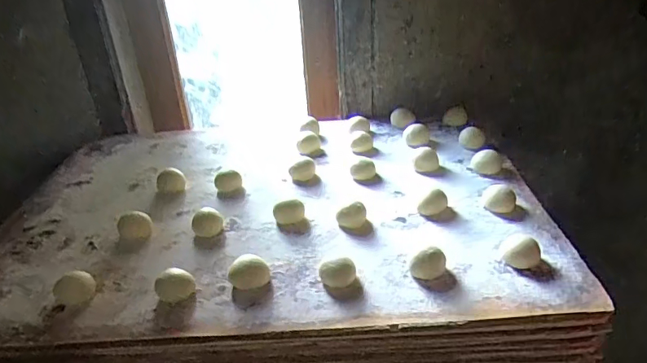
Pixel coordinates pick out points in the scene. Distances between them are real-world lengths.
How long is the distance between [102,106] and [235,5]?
285 millimetres

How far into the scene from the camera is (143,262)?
19.52 inches

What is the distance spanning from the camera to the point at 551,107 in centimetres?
76.4

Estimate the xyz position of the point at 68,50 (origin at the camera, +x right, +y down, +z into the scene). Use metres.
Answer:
(-0.405, -0.209, 0.772)

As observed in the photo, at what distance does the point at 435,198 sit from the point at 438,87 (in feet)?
1.15

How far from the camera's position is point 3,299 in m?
0.46

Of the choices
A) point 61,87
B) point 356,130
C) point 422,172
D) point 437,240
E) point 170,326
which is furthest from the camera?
point 61,87

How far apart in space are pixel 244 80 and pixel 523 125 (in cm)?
54.1

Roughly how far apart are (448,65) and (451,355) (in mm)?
497

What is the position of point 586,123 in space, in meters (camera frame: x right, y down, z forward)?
(0.426, -0.094, 0.786)

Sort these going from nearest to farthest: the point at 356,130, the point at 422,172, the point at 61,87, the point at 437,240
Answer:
the point at 437,240
the point at 422,172
the point at 356,130
the point at 61,87

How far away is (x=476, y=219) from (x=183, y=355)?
0.31 m

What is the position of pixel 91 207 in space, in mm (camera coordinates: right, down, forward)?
(-287, 32, 600)

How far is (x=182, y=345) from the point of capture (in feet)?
1.33

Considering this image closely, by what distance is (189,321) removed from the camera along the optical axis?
0.41 meters

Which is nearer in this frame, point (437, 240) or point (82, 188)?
point (437, 240)

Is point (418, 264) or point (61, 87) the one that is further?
point (61, 87)

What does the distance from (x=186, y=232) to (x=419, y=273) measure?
0.26 metres

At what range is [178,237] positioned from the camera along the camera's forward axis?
527mm

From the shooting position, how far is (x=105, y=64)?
0.78 metres

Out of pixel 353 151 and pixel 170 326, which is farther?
pixel 353 151

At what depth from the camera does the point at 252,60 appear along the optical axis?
3.090 feet

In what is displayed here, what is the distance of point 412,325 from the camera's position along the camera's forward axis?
0.39 m
